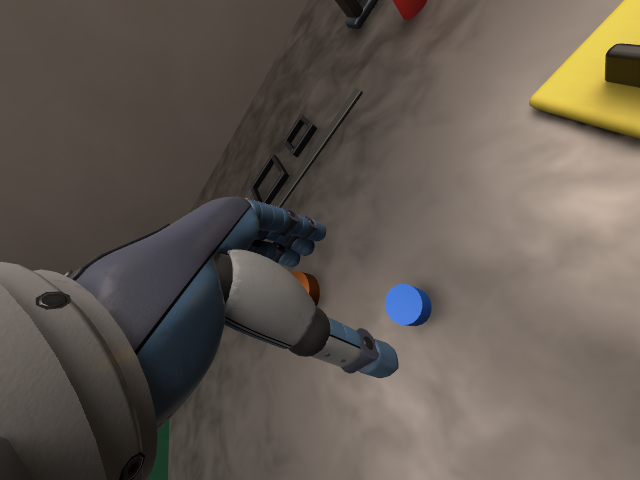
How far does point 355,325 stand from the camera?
0.265 metres

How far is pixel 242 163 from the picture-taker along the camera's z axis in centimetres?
63.4

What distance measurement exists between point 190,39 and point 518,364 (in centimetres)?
155.3

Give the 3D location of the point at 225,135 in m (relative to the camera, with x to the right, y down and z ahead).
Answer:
(-0.537, -0.594, 1.446)

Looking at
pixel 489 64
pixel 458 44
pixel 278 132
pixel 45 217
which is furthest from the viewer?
pixel 45 217

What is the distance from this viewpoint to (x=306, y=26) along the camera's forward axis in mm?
590

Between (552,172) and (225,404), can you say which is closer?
(552,172)

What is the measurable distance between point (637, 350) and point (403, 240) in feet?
0.515

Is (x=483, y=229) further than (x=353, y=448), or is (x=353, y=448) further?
(x=353, y=448)

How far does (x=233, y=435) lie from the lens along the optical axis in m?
0.356

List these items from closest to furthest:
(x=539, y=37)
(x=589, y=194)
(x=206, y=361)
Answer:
(x=206, y=361) → (x=589, y=194) → (x=539, y=37)

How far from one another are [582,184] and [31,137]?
1817 millimetres

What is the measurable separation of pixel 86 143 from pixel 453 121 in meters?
1.637

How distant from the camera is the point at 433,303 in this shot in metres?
0.216

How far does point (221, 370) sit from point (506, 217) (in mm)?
453

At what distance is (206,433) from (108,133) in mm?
1451

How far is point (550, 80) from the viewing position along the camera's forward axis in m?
0.190

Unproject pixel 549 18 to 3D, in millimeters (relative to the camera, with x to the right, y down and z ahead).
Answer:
(193, -187, 214)

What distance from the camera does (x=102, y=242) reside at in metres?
1.564

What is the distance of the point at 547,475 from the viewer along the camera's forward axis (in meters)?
0.145

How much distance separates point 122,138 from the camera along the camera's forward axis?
4.179 feet

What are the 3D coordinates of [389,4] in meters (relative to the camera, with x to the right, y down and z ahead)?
(0.105, -0.354, 0.382)

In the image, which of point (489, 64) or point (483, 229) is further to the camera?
point (489, 64)
